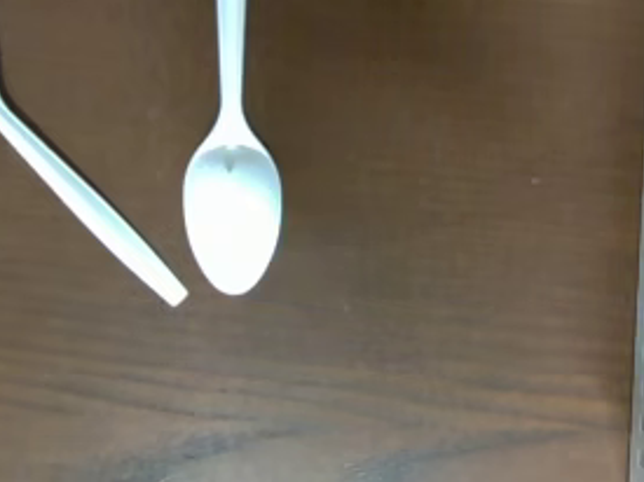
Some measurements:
Input: Depth to the spot at (394, 354), please. Measure in cm. Return JSON.
Output: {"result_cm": 29.6}
Input: camera to the spot at (29, 57) distance pls
Measure in cm. Return JSON.
Output: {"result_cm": 29.9}
Input: What's the camera's distance to the spot at (1, 57) (cm)? Return JSON.
Output: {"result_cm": 29.8}
Input: i need the depth for the spot at (29, 326)
Measure in cm. Return JSON.
Output: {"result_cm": 29.4}
Input: What's the distance from my viewpoint to the spot at (104, 366) (cm)? Return JSON.
Output: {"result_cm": 29.4}
